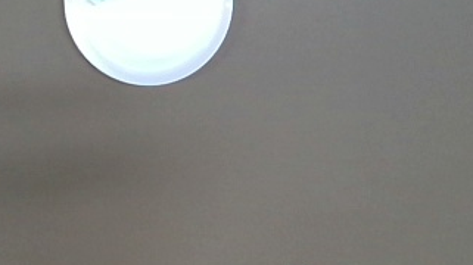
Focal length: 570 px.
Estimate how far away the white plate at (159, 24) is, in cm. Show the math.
Real span ≈ 18.3 cm
Opposite edges: (65, 0), (232, 0)
Apparent span = 232 − 65 = 167 px
Distance = focal length × real span / apparent span = 570 × 18.3 / 167 = 62.5 cm
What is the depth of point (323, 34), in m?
0.645
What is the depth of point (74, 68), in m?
0.650
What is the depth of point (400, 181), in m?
0.666
